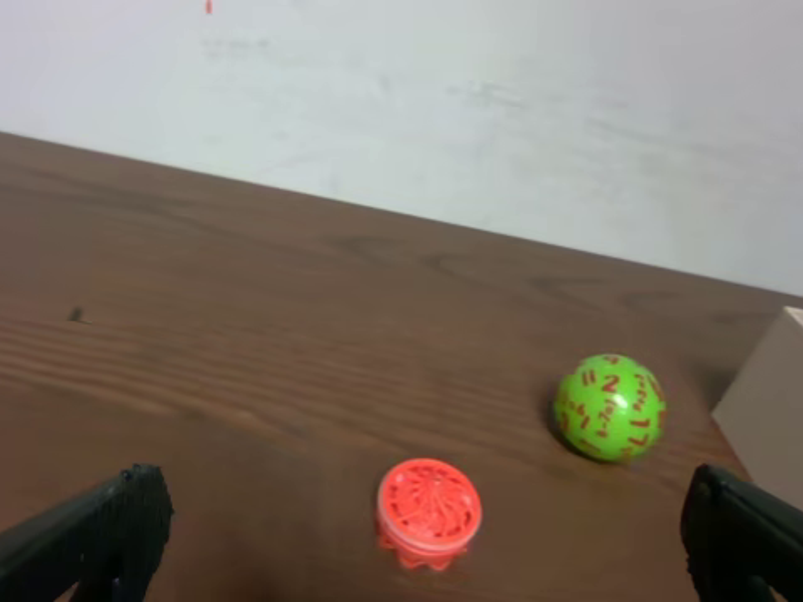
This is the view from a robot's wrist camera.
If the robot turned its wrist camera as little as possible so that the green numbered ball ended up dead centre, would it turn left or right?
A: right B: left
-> A
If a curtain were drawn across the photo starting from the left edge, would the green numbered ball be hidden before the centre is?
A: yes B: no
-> B
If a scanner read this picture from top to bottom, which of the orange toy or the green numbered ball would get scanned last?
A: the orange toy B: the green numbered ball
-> A
